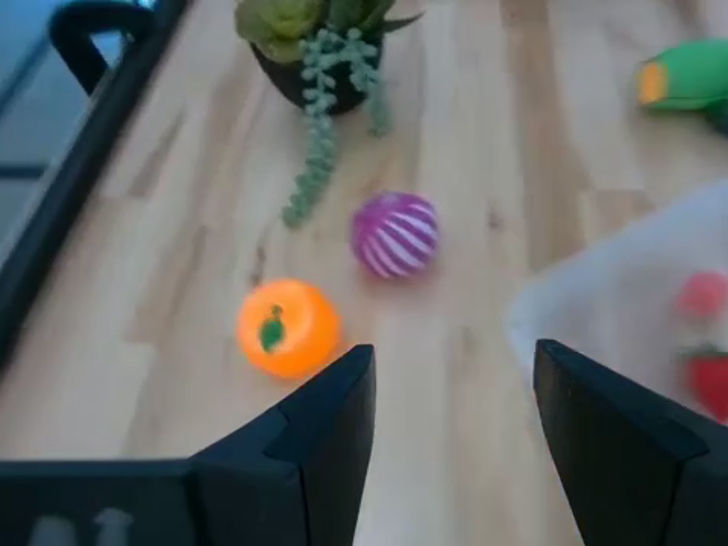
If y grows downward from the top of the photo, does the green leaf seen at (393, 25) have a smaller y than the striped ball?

yes

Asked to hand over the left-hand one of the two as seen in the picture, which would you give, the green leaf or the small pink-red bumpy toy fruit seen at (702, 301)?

the green leaf

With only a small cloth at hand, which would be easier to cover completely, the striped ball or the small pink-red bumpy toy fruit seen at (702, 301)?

the small pink-red bumpy toy fruit

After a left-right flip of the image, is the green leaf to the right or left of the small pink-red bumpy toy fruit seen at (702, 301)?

right

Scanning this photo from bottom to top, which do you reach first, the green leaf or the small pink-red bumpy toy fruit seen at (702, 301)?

the small pink-red bumpy toy fruit

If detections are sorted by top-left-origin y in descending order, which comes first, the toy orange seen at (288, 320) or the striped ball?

the toy orange

